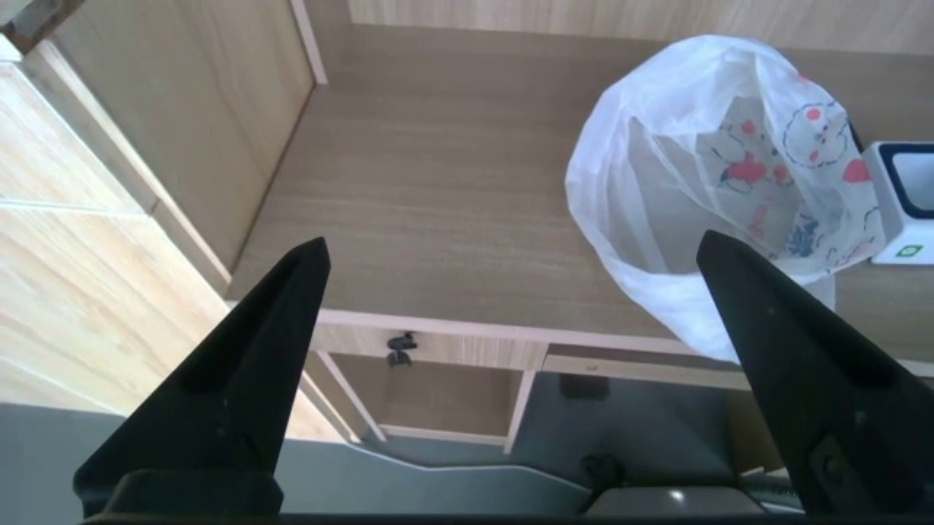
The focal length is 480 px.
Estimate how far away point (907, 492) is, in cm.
6.9
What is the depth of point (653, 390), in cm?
113.6
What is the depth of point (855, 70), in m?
0.645
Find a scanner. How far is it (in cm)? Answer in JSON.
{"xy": [909, 204], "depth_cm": 44.7}
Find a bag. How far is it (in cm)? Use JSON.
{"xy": [724, 190], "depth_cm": 52.5}
